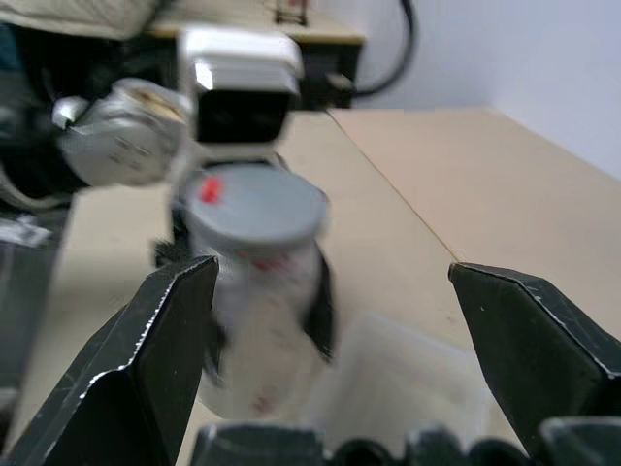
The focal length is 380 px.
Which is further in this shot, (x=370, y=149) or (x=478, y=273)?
(x=370, y=149)

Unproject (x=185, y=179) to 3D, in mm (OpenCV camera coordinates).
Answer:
(-58, -25, 185)

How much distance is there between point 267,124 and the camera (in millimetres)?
163

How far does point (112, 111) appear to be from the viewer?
221 millimetres

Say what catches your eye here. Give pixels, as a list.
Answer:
- clear box (398,383)

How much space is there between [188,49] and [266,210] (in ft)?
0.24

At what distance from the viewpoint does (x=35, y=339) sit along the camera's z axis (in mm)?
282

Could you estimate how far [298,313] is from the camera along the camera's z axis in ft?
0.46

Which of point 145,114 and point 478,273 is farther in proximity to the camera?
point 145,114

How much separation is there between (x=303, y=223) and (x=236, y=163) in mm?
69

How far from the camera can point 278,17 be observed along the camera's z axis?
1.20m

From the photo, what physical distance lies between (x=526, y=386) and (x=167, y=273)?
0.07 metres

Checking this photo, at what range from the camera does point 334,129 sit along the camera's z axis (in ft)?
2.18

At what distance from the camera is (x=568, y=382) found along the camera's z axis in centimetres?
6.4

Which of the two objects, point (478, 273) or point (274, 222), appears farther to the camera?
point (274, 222)

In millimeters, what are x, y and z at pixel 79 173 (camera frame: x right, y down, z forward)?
(-143, -37, 239)

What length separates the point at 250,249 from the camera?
0.384 ft

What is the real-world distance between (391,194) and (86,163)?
1.215ft
